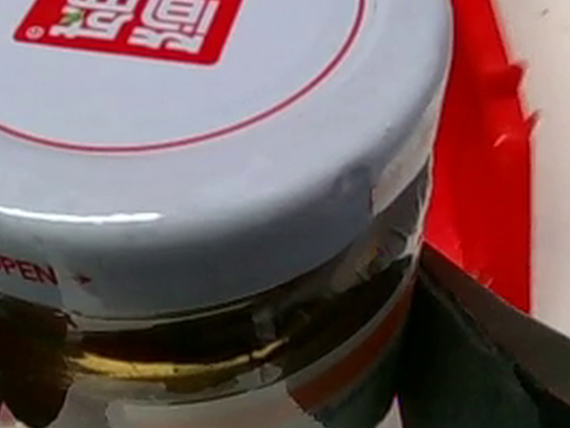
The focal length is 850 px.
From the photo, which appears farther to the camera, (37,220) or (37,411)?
(37,411)

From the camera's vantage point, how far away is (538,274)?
268 mm

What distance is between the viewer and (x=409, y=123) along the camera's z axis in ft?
0.260

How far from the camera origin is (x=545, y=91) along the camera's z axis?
289 mm

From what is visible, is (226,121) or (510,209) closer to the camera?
(226,121)

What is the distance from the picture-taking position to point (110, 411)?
95 mm

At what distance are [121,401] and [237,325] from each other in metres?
0.019

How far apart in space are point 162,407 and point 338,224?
1.21 inches

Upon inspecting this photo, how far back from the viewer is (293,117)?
3.05 inches

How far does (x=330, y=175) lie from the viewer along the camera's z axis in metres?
0.075

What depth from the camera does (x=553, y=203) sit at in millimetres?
275

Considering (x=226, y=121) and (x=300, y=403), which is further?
(x=300, y=403)

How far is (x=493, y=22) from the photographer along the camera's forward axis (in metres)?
0.215

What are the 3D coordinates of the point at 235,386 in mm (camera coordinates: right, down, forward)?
(-5, 19, 92)

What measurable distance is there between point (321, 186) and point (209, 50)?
0.019 metres

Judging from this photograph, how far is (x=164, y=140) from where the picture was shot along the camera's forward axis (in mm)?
76

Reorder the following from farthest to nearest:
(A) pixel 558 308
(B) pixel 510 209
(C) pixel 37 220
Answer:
(A) pixel 558 308, (B) pixel 510 209, (C) pixel 37 220

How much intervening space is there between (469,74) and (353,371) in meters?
0.134

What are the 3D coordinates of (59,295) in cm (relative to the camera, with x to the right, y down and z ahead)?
(-2.1, 0.8, 7.8)

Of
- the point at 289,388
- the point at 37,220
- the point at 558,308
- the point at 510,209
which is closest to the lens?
the point at 37,220

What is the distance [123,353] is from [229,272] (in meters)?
0.017

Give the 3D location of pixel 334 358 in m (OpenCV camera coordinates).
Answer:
(0.006, 0.016, 0.098)

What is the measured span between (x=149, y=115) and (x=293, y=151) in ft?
0.046
